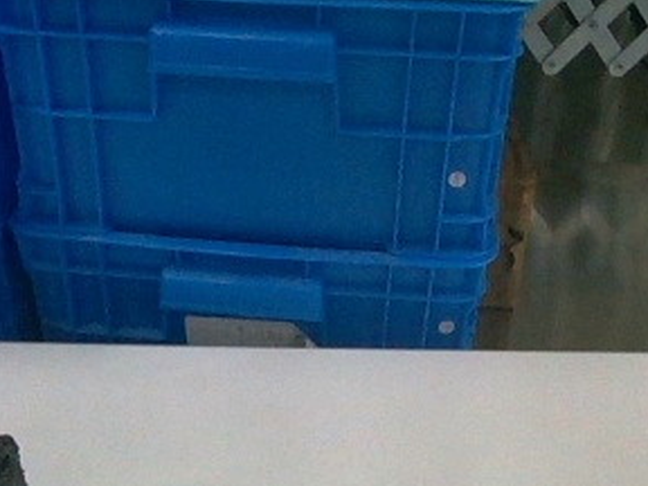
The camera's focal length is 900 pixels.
- What is the range offset of the spot at (230, 226) behind the spot at (313, 460)? Report lengths in inches. Tell me briefly.
- Roughly 3.8 inches.
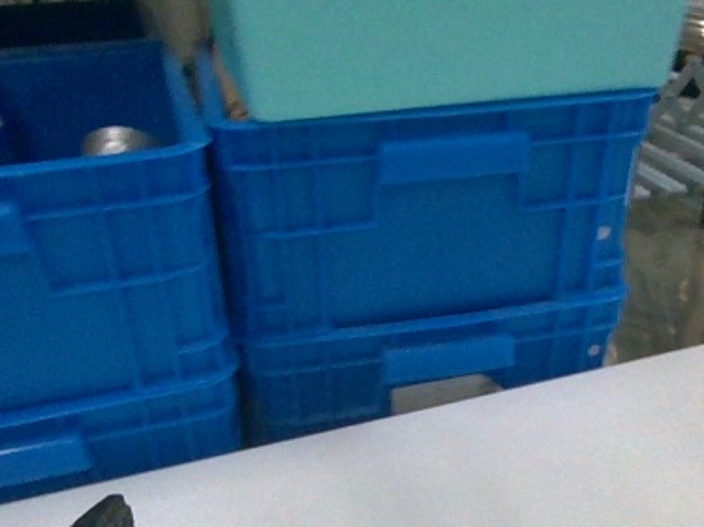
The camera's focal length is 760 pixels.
- What is the range offset of the spot at (547, 231) behind the spot at (483, 520)? Report lengths in inches. Tell me briefly.
- Roughly 5.0 inches.
